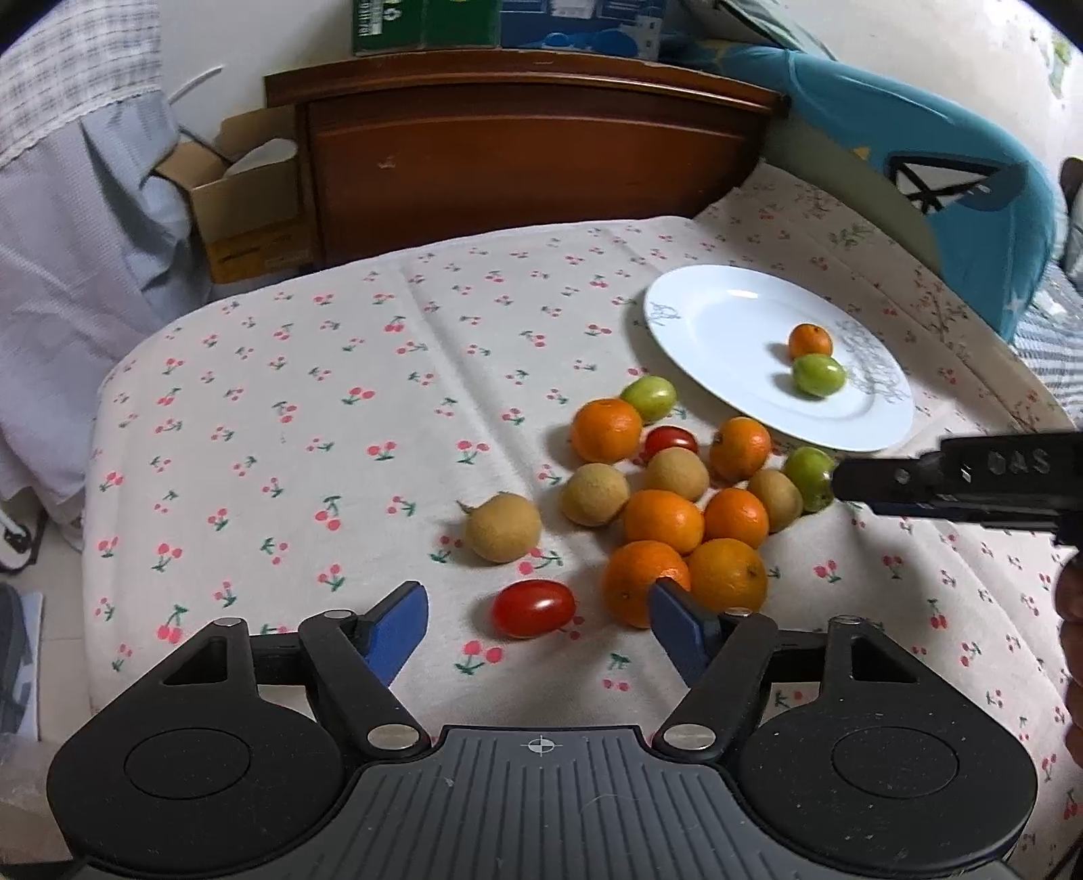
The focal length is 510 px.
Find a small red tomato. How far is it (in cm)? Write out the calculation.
Location: (528, 609)
Opposite edges: (492, 620), (572, 594)
Apparent size = sqrt((572 - 492)^2 + (620 - 594)^2) = 84 px
Actual size: about 3.0 cm
Distance = focal length * actual size / apparent size = 510 * 3.0 / 84 = 18.2 cm
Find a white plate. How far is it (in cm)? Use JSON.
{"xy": [723, 322], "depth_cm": 33.3}
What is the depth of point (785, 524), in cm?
21.1
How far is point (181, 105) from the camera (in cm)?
47.0
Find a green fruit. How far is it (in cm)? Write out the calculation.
Location: (652, 395)
Opposite edges: (636, 379), (668, 413)
Apparent size = sqrt((668 - 636)^2 + (413 - 379)^2) = 47 px
Actual size: about 2.4 cm
Distance = focal length * actual size / apparent size = 510 * 2.4 / 47 = 26.0 cm
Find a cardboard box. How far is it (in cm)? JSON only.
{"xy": [250, 218], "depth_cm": 43.9}
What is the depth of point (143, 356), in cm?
26.7
